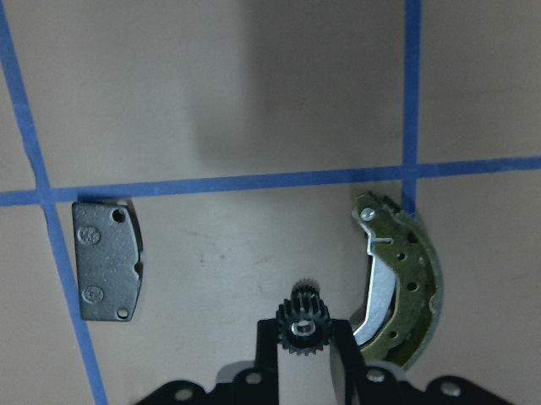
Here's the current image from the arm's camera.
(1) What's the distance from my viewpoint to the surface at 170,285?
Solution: approx. 28.2 cm
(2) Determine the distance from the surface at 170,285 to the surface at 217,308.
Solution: approx. 3.9 cm
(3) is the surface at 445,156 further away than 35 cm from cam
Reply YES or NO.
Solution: NO
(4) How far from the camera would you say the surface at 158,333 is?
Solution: approx. 29.5 cm
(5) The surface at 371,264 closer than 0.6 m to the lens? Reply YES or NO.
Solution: YES
